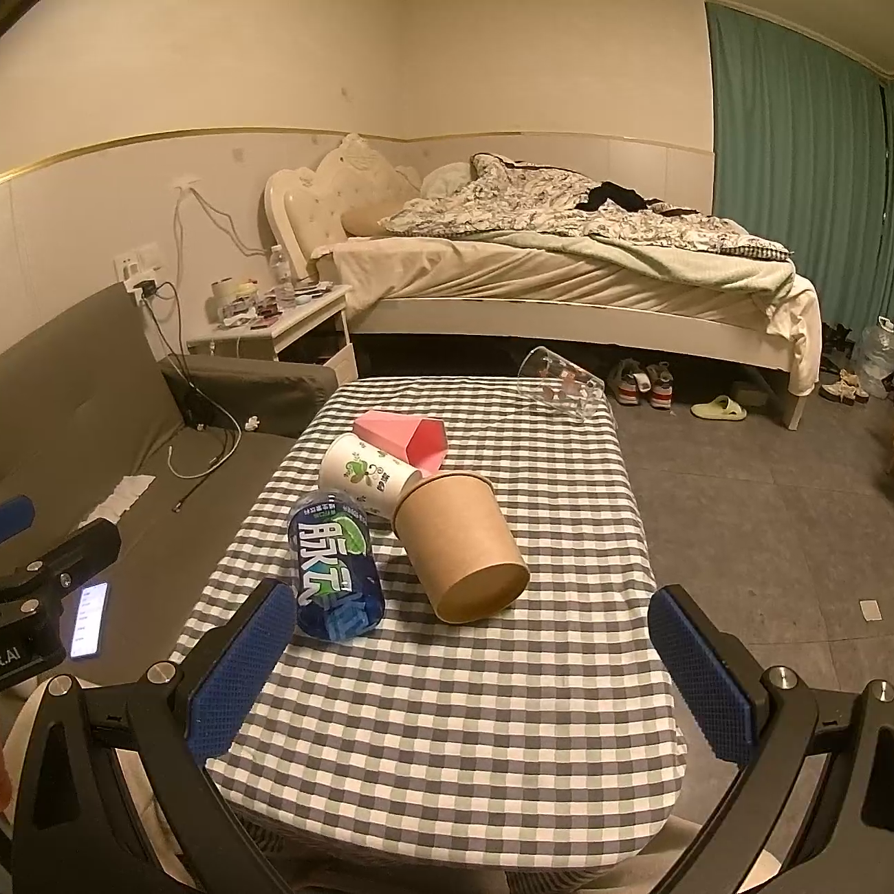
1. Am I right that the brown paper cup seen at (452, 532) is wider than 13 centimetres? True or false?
false
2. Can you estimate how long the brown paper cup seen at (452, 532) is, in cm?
11.6
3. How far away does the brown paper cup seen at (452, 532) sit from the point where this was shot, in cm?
29.0
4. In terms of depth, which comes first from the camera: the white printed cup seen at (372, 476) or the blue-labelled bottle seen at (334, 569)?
blue-labelled bottle
